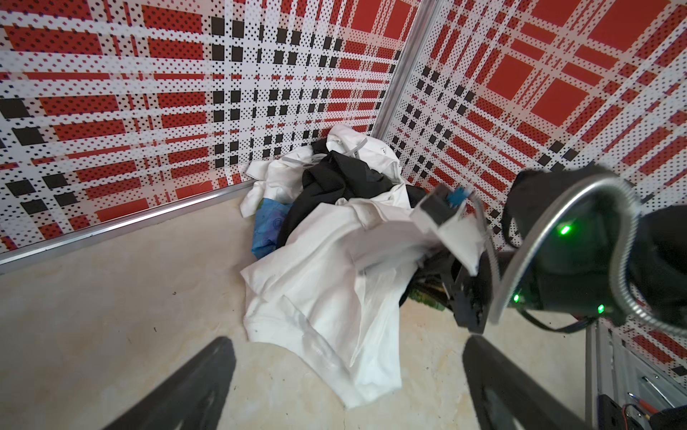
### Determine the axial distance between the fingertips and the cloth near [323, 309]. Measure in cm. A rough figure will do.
about 19 cm

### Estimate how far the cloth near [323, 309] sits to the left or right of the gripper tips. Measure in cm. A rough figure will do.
3 cm left

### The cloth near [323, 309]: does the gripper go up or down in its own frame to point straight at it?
down

